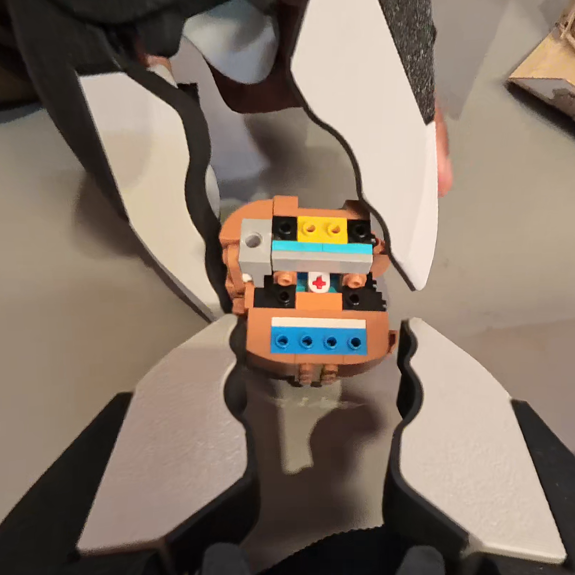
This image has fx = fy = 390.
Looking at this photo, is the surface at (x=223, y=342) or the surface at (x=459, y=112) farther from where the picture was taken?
The surface at (x=459, y=112)
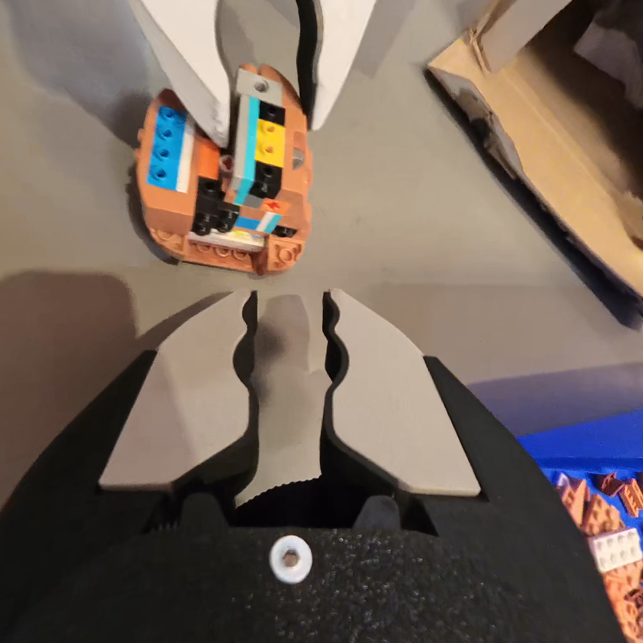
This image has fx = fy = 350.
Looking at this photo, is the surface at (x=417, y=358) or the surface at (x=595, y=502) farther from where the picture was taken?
The surface at (x=595, y=502)
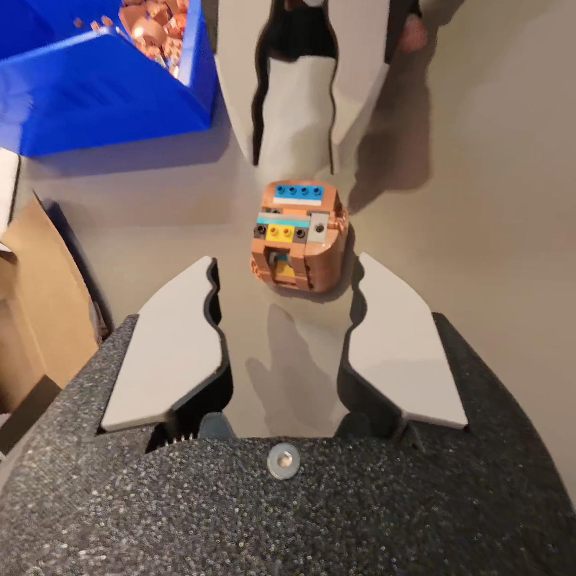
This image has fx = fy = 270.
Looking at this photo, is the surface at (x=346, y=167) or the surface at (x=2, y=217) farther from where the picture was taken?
The surface at (x=2, y=217)
